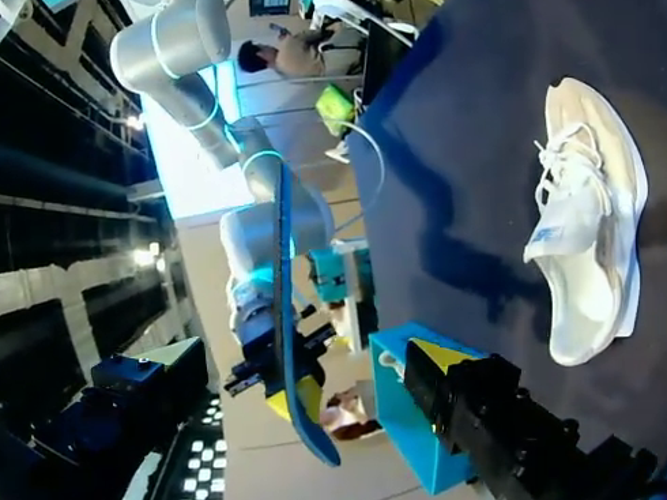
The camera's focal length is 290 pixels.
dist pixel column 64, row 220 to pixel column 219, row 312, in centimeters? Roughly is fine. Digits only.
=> 347
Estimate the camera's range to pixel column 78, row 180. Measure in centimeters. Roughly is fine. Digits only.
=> 338
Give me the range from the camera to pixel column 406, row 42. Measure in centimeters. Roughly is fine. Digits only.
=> 89
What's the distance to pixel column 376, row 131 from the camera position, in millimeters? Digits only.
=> 793
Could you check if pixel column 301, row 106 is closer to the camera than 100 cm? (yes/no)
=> No
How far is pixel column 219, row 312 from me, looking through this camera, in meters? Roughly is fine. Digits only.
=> 2.43
